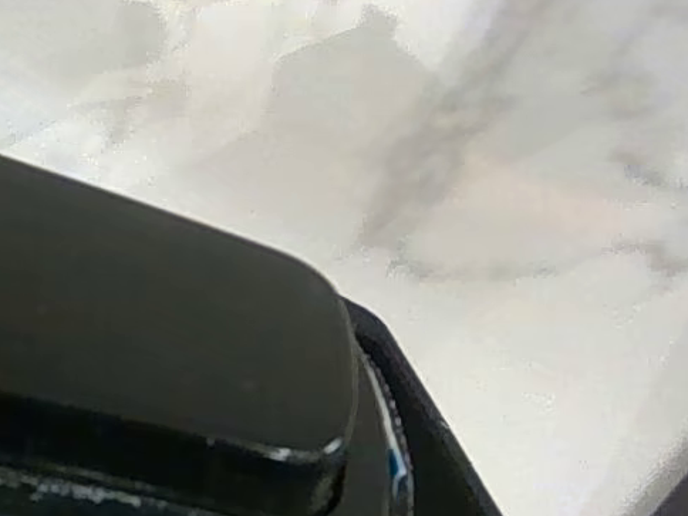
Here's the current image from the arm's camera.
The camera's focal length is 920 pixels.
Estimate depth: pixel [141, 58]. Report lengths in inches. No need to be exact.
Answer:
Estimated at 15 in.
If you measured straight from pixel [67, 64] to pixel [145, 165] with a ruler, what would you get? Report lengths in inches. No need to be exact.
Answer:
I'd say 2 in.
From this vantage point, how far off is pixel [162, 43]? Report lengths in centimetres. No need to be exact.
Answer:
It's 39 cm away.
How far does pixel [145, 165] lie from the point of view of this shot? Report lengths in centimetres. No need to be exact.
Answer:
Maybe 41 cm.
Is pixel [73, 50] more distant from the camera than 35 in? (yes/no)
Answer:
no
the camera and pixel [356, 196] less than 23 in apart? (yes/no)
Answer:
yes
